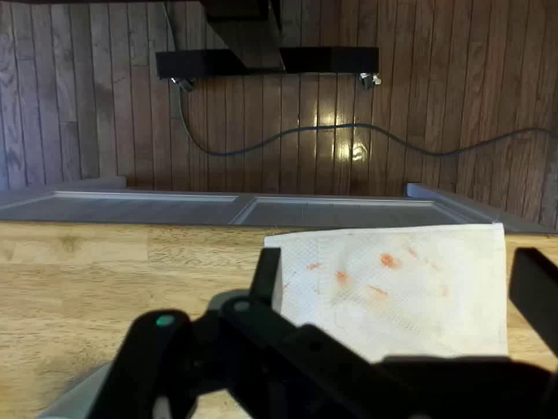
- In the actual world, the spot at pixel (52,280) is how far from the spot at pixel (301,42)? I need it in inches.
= 41.2
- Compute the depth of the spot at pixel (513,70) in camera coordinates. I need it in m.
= 1.268
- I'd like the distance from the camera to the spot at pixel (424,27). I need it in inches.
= 49.9
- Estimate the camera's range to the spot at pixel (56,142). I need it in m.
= 1.435
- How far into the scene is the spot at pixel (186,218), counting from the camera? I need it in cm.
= 54.0
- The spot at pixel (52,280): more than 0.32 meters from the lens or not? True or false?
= true
